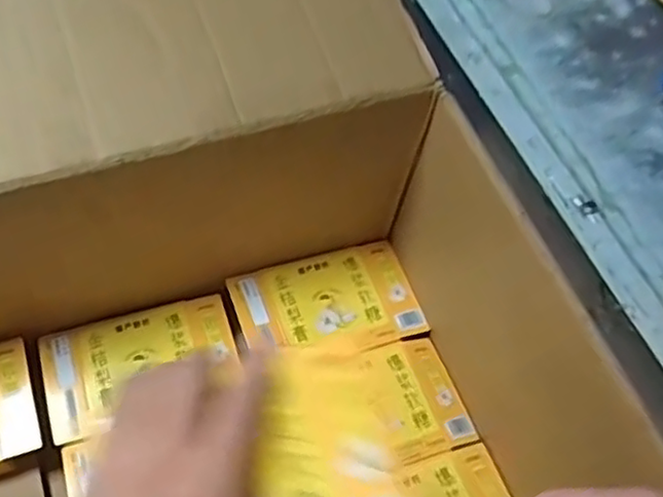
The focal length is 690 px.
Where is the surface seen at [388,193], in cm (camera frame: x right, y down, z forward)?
(5.0, -4.9, 63.2)

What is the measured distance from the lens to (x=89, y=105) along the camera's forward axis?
0.475 meters

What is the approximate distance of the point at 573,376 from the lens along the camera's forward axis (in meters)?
0.469

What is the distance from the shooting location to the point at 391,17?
548 millimetres

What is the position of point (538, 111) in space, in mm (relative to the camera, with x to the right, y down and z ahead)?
(163, -109, 574)

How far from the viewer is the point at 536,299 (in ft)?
1.577

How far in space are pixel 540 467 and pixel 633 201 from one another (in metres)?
0.211

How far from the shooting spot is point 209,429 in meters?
0.312

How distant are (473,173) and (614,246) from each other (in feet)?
0.359

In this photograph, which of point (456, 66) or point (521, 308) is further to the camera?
point (456, 66)

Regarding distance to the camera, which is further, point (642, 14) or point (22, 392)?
point (642, 14)

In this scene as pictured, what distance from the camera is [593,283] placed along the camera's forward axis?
0.498 meters

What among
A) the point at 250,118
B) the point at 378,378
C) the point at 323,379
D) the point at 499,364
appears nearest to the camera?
the point at 323,379

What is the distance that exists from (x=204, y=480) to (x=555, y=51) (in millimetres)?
485

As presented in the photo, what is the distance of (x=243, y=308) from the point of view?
63.4 cm

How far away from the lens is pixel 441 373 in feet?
2.113

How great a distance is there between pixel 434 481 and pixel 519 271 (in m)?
0.203

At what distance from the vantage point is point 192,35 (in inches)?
20.42

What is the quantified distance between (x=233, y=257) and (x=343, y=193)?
129 mm

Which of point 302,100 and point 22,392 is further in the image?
point 22,392

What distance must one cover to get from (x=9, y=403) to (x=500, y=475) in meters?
0.423

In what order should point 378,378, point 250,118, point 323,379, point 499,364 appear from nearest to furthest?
point 323,379
point 250,118
point 499,364
point 378,378

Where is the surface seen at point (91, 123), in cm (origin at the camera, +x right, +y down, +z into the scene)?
(-16.8, -8.7, 46.9)
